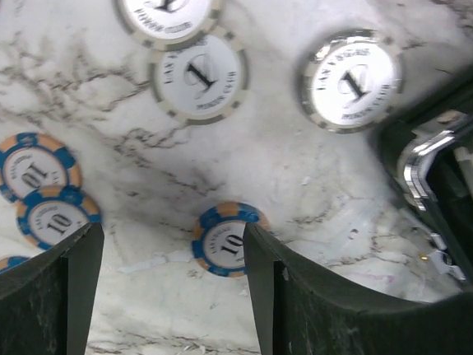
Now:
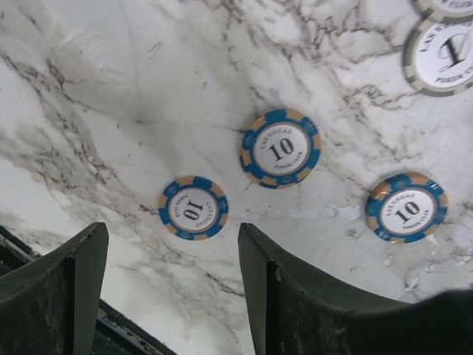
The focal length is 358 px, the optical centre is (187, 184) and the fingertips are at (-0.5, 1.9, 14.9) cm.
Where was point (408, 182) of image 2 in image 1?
[218, 217]
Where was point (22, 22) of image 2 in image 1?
out of view
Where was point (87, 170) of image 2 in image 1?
out of view
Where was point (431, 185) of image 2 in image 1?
[244, 214]
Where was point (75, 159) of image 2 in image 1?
out of view
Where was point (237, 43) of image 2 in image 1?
out of view
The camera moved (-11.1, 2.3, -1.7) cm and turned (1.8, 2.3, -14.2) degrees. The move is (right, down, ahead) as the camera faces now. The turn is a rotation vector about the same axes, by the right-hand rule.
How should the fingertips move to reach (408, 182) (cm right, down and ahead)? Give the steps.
Match in image 1: (218, 217)
Lens distortion: small
Without the rotation = (218, 217) rotated by (-1.8, -2.3, 14.2) degrees = (193, 233)
Shift in x = 193 - 408 = -215 px
Pixels from centre = 193 - 187 = 6 px
Depth = (focal length · move right - pixels from centre · move ahead) / shift = (358 · (-11.1) - 6 · (-1.7)) / (-215) = (-3973.8 - (-10.2)) / (-215) = -3963.6 / (-215) = 18.4 cm
Right of the camera = (x - centre x) · depth / focal length = (408 - 187) · 18.4 / 358 = 11.4 cm
Down from the camera = (y - centre y) · depth / focal length = (182 - 184) · 18.4 / 358 = -0.1 cm
Offset = (right, down, depth) - fingertips = (11.4, -0.1, 18.4) - (-0.5, 1.9, 14.9) = (11.9, -2.0, 3.5) cm
Between the fingers? no
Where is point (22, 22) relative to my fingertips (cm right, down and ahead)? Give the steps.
Match in image 1: out of view, so can't triangulate
Depth ≈ 17.4 cm
Right of the camera = (x - centre x) · depth / focal length = (22 - 187) · 17.4 / 358 = -8.0 cm
Down from the camera = (y - centre y) · depth / focal length = (22 - 184) · 17.4 / 358 = -7.9 cm
Offset = (right, down, depth) - fingertips = (-8.0, -7.9, 17.4) - (-0.5, 1.9, 14.9) = (-7.5, -9.8, 2.5) cm
Between the fingers? no
